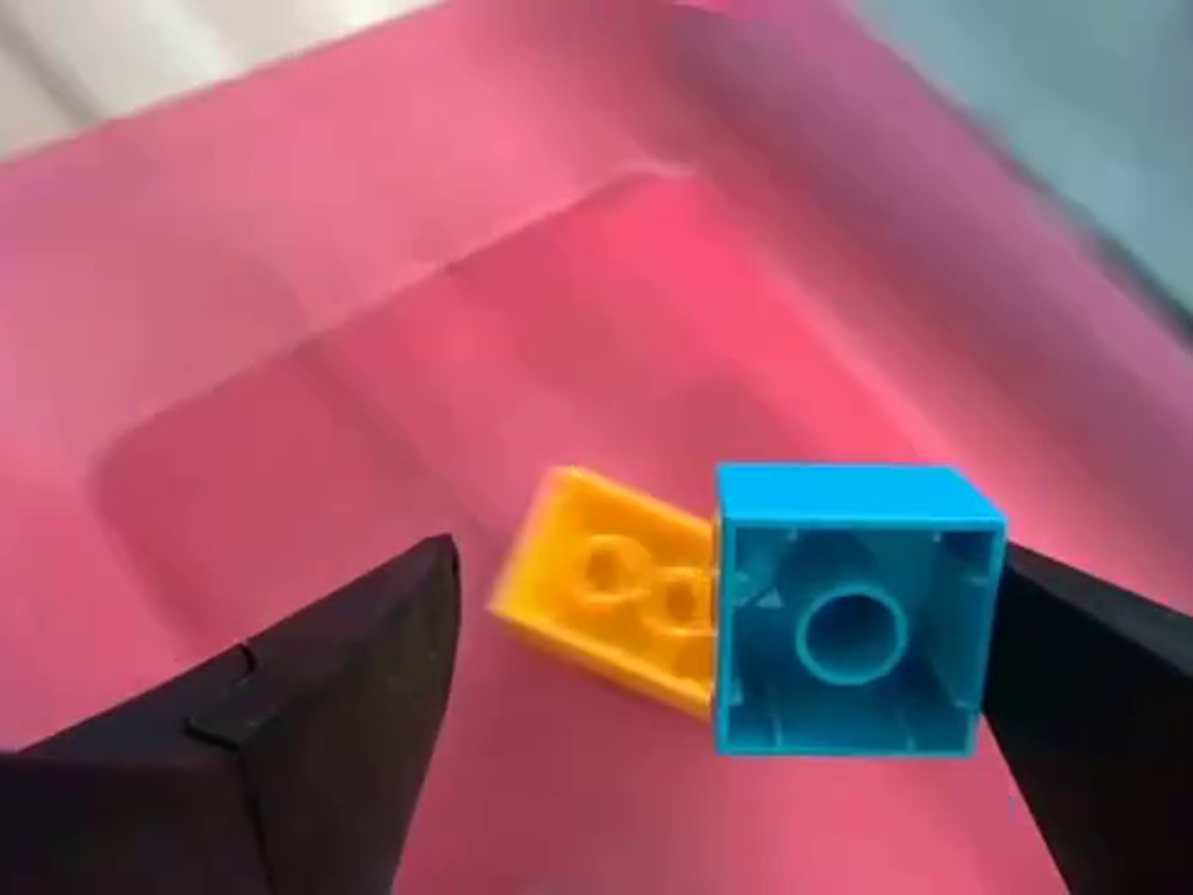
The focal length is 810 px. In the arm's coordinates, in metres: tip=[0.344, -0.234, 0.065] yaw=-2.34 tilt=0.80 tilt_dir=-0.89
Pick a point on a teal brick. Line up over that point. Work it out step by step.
Teal brick: pixel (858, 605)
Spot straight below the gripper: (724, 577)
Error right in the picture ≈ 0.013 m
Error up in the picture ≈ -0.007 m
Picture right, in the arm's axes = (cos(yaw), sin(yaw)) = (cos(-2.34), sin(-2.34)) = (-0.696, -0.718)
Picture up, in the arm's axes = (-sin(yaw), cos(yaw)) = (0.718, -0.696)
Move = error right × picture right + error up × picture up = 0.013 × (-0.696, -0.718) + (-0.007) × (0.718, -0.696) = (-0.014, -0.004) m
New position = tip + move = (0.344, -0.234) + (-0.014, -0.004) = (0.330, -0.238) m
Length of the move = √((-0.014)² + (-0.004)²) = 0.015 m
Lined up to begin with (within 0.02 m)? 0.015 < 0.02, so yes
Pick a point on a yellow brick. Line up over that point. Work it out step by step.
Yellow brick: pixel (610, 590)
Spot straight below the gripper: (724, 577)
Error right in the picture ≈ -0.011 m
Error up in the picture ≈ 0.010 m
Picture right, in the arm's axes = (cos(yaw), sin(yaw)) = (cos(-2.34), sin(-2.34)) = (-0.696, -0.718)
Picture up, in the arm's axes = (-sin(yaw), cos(yaw)) = (0.718, -0.696)
Move = error right × picture right + error up × picture up = -0.011 × (-0.696, -0.718) + 0.010 × (0.718, -0.696) = (0.015, 0.001) m
New position = tip + move = (0.344, -0.234) + (0.015, 0.001) = (0.359, -0.233) m
Length of the move = √(0.015² + 0.001²) = 0.015 m
Lined up to begin with (within 0.02 m)? 0.015 < 0.02, so yes
